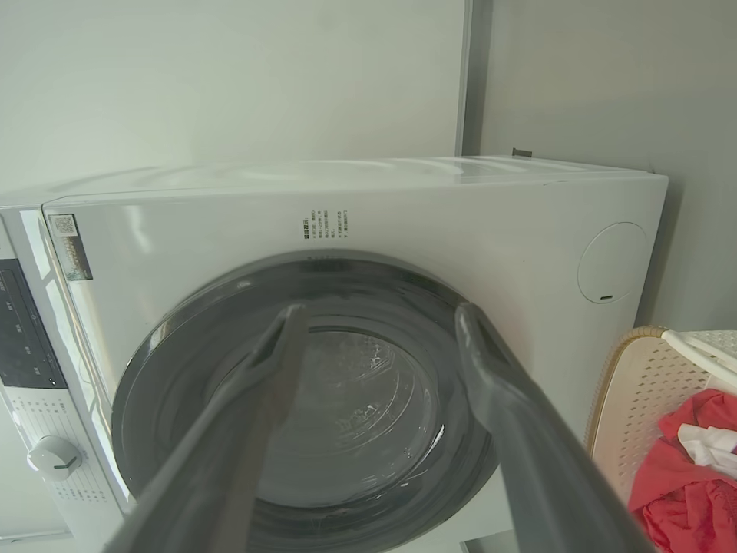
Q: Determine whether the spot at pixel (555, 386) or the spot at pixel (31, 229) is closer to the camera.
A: the spot at pixel (31, 229)
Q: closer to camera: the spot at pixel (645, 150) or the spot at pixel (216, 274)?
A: the spot at pixel (216, 274)
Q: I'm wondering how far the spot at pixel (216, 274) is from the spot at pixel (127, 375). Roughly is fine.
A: 148 mm
